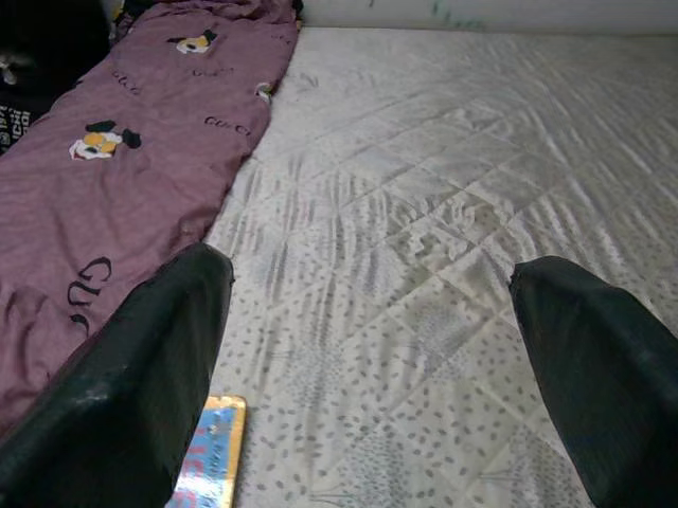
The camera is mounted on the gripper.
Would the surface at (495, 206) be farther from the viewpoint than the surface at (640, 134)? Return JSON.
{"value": false}
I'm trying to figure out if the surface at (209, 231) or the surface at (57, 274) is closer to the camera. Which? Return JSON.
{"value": "surface at (57, 274)"}
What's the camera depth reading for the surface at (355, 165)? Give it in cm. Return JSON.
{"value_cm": 76.5}
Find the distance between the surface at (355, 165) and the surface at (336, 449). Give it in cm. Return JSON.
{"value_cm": 49.0}
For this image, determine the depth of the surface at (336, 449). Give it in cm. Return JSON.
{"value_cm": 41.6}
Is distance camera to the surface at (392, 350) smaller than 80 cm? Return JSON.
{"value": true}
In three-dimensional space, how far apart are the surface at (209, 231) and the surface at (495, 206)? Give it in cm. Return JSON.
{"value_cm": 44.5}
